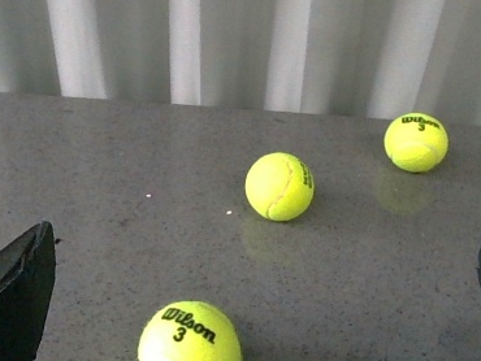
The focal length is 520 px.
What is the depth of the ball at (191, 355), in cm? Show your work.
Physical size: about 6.7 cm
Edges: (138, 355), (241, 355)
Size in the image = 241 - 138 = 103 px
Distance = focal length * physical size / size in the image = 520 * 6.7 / 103 = 33.8 cm
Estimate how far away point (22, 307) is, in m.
0.09
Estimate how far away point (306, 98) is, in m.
0.70
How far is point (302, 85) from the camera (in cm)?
68.5
